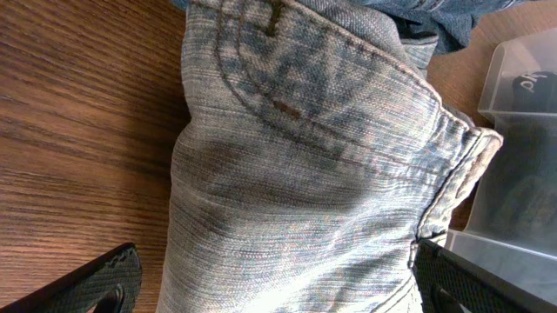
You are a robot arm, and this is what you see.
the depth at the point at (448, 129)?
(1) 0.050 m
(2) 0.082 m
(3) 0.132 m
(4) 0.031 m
3
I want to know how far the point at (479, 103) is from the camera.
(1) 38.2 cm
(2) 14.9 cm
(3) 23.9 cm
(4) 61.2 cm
3
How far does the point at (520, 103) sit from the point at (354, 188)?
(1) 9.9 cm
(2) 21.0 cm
2
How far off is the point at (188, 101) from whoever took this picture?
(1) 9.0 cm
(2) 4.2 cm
1
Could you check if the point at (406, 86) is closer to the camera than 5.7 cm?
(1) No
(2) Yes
1
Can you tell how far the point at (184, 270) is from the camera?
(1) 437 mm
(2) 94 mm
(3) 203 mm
2
